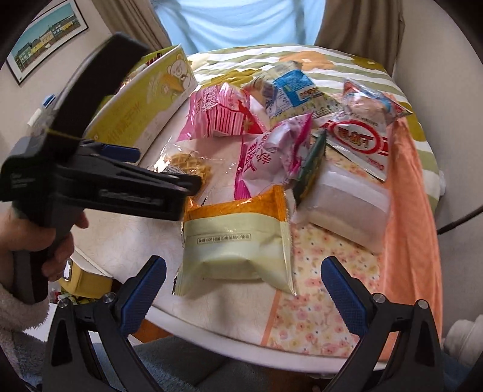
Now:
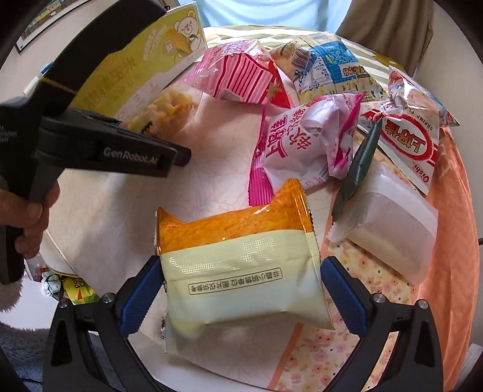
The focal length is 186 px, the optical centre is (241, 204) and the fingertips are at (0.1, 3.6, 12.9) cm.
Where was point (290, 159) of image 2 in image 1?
[260, 171]
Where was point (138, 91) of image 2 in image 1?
[146, 128]
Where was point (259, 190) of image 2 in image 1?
[241, 195]
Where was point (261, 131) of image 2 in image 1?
[241, 154]
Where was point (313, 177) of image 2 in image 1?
[279, 182]
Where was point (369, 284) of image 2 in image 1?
[333, 254]
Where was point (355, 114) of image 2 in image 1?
[306, 130]
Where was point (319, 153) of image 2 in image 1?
[281, 164]
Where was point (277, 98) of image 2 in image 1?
[251, 129]
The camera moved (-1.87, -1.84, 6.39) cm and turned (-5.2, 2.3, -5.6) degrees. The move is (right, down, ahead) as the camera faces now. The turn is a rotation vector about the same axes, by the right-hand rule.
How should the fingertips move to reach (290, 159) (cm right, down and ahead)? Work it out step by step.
Same point in image 1: (260, 171)
Lens distortion: too large to triangulate
Estimated depth ≈ 13.0 cm
Right of the camera ≈ 3.6 cm
Down from the camera ≈ -3.3 cm
Offset = (right, down, depth) - fingertips = (3.6, -3.3, 13.0) - (0.1, 3.6, 12.9) = (3.5, -6.9, 0.1) cm
Between the fingers? no
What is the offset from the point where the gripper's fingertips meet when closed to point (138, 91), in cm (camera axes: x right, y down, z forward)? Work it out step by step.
Same point in image 1: (146, 128)
Lens distortion: too large to triangulate
Estimated depth ≈ 18.0 cm
Right of the camera ≈ -13.5 cm
Down from the camera ≈ -14.8 cm
Offset = (right, down, depth) - fingertips = (-13.5, -14.8, 18.0) - (0.1, 3.6, 12.9) = (-13.6, -18.4, 5.1) cm
Between the fingers? no
